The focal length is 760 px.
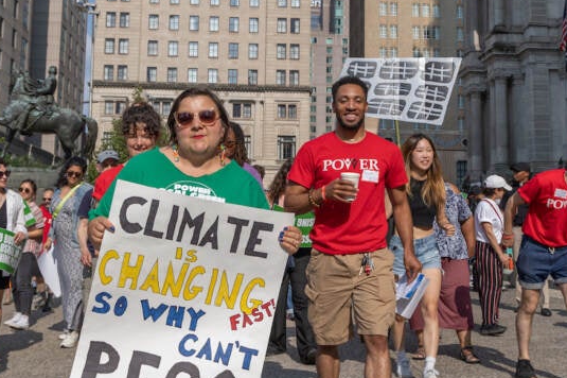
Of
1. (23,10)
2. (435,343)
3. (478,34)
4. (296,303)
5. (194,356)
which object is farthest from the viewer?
(23,10)

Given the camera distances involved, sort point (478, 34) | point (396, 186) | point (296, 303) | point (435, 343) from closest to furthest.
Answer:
point (396, 186) < point (435, 343) < point (296, 303) < point (478, 34)

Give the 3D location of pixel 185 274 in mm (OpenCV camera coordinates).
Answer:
(-438, 381, 3502)

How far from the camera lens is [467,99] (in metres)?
52.9

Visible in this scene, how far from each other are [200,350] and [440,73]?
15504 millimetres

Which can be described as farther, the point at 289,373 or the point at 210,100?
the point at 289,373

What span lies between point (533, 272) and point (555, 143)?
41.7 meters

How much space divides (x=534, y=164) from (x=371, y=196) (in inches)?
1697

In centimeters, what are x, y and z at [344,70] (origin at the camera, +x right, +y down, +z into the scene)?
(156, -299, 1906)

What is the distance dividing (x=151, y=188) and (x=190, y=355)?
2.46 feet

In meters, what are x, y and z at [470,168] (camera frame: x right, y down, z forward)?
(13.05, -1.46, 52.91)

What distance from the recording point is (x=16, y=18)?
76.4 metres

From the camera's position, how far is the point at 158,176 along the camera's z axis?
3.61 meters

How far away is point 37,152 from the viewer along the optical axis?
7321 centimetres

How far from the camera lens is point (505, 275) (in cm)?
1837

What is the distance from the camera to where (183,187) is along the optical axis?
11.8 ft

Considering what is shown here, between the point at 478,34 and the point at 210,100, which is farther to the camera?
the point at 478,34

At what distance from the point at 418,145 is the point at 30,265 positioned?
239 inches

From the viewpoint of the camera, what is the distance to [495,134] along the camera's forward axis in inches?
1898

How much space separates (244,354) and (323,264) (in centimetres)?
154

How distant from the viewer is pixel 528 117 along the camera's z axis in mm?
45889

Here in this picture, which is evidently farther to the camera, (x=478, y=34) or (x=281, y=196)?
(x=478, y=34)

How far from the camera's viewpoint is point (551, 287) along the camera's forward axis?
14.6 metres
